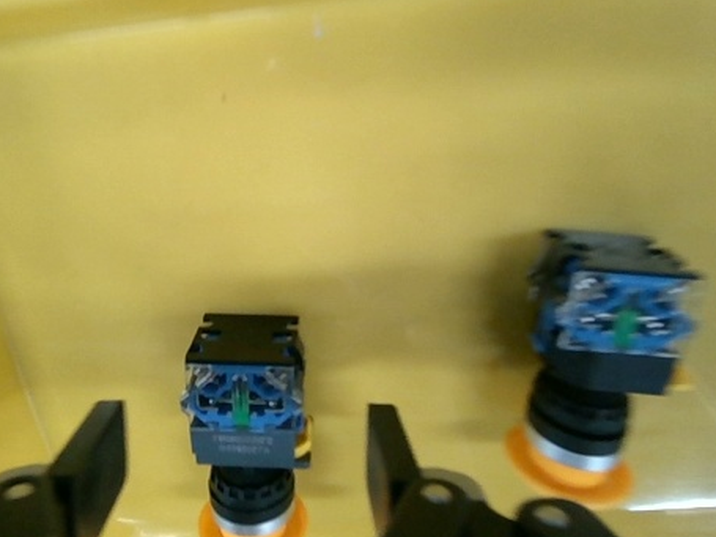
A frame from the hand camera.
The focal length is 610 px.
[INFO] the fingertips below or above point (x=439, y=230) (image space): below
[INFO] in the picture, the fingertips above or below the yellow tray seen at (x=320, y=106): below
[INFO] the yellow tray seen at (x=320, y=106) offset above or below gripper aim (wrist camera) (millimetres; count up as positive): 88
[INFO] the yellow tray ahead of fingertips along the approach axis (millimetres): 25
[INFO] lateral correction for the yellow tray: right
